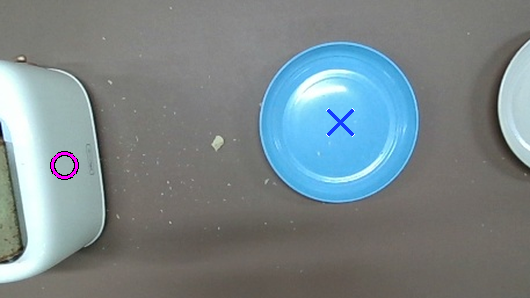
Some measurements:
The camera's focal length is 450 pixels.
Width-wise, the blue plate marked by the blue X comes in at 20 cm.
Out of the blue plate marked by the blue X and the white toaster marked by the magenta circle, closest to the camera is the white toaster.
